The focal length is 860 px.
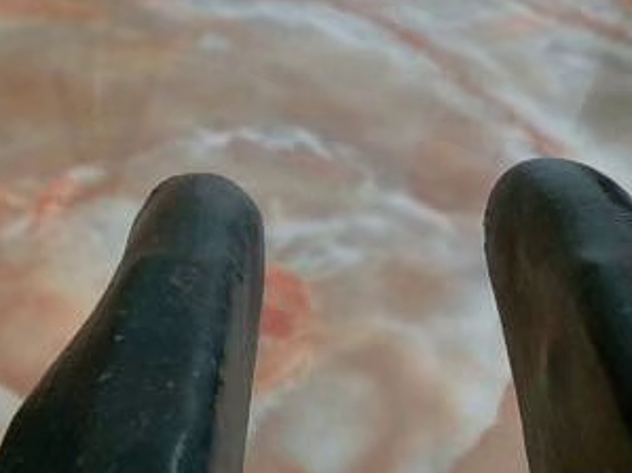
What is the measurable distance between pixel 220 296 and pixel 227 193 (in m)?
0.027

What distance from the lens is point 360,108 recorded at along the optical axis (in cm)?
40.5

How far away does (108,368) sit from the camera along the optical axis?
65mm

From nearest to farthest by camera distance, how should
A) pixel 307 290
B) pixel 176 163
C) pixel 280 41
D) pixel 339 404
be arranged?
pixel 339 404 < pixel 307 290 < pixel 176 163 < pixel 280 41

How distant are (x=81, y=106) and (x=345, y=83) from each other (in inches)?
5.28

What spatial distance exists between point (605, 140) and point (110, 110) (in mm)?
243

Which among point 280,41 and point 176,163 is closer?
point 176,163

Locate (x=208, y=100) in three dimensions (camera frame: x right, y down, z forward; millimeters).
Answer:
(-48, -61, 381)

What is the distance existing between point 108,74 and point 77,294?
154mm

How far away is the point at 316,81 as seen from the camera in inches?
16.55

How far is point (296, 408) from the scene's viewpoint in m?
0.240

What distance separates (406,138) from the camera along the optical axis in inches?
15.30

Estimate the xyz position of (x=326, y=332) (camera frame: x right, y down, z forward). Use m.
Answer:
(0.003, 0.030, 0.268)

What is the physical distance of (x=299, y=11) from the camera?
1.631 feet

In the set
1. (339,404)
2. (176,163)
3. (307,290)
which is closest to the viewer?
(339,404)

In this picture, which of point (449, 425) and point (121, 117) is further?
point (121, 117)

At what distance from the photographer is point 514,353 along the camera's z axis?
0.100 meters

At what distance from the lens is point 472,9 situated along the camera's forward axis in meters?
0.565

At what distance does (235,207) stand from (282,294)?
0.601 ft

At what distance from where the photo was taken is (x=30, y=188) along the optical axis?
300 millimetres

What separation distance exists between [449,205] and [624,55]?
27.1 centimetres

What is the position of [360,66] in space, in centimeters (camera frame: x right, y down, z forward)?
(2.3, -8.9, 44.6)
